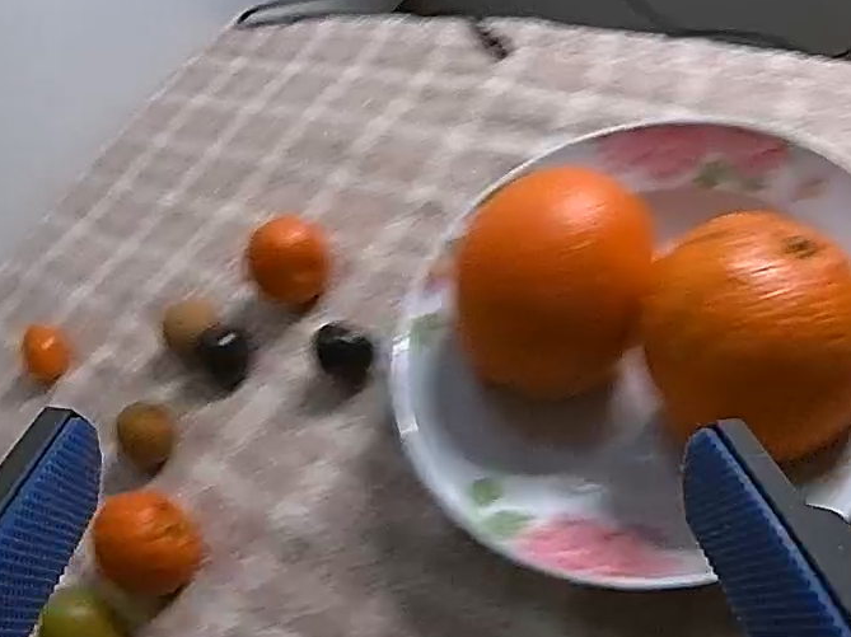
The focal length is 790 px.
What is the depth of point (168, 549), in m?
0.244
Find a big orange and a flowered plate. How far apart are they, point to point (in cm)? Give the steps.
Big orange: at (560, 251), depth ≈ 22.3 cm
Flowered plate: at (560, 486), depth ≈ 22.4 cm
Gap across the image ≈ 7.2 cm
Depth gap = 22.4 - 22.3 = 0.1 cm
Straight-line distance = sqrt(gap across the image^2 + depth gap^2) = sqrt(7.2^2 + 0.1^2) = 7.2 cm
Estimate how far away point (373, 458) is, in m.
0.269
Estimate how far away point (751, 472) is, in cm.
9.0
